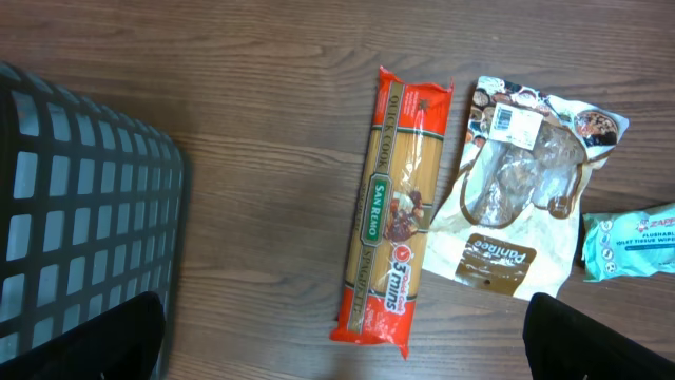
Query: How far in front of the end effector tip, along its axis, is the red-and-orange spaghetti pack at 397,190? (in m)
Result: 0.260 metres
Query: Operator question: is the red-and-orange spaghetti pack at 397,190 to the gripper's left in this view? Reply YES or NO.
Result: NO
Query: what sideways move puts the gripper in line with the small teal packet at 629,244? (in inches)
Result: 11.9 inches to the right
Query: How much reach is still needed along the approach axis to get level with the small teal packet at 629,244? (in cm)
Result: 22.4 centimetres
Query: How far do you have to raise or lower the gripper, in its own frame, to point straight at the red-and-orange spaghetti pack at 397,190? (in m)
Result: 0.089 metres down
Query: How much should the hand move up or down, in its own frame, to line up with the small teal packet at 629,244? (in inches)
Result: 5.3 inches down
